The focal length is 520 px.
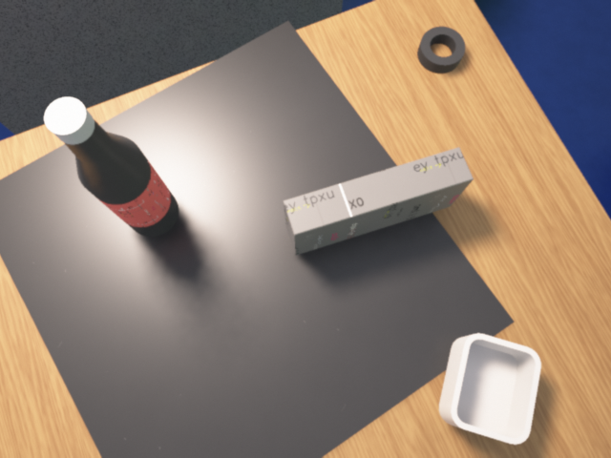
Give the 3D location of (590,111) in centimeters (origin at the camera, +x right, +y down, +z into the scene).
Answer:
(88.7, -36.7, 163.1)

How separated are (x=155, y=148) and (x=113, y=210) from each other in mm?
142

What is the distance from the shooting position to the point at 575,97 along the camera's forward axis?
5.392 feet

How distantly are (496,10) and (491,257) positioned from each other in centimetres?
143.1

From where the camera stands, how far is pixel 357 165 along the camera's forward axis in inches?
24.32

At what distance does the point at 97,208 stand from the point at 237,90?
0.219 meters

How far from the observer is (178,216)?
23.60 inches

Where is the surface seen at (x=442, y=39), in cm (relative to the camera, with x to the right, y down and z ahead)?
(17.2, -23.8, 65.6)

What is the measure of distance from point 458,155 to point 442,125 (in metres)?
0.120

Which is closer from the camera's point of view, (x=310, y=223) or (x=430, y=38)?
(x=310, y=223)

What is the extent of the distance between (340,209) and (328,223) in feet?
0.061

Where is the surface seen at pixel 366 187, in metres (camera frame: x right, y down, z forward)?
(0.060, -0.041, 0.516)

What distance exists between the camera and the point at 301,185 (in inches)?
24.04

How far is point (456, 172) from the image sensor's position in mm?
521

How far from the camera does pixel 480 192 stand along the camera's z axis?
24.05 inches

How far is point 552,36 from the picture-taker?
1.704 metres

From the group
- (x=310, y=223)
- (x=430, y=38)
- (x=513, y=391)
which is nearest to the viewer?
(x=310, y=223)

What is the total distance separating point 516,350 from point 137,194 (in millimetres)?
399

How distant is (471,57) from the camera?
2.165ft

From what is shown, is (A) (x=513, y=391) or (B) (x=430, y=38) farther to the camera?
(B) (x=430, y=38)

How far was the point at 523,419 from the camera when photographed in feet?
1.652

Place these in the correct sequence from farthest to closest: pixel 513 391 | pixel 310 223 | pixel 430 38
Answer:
1. pixel 430 38
2. pixel 513 391
3. pixel 310 223
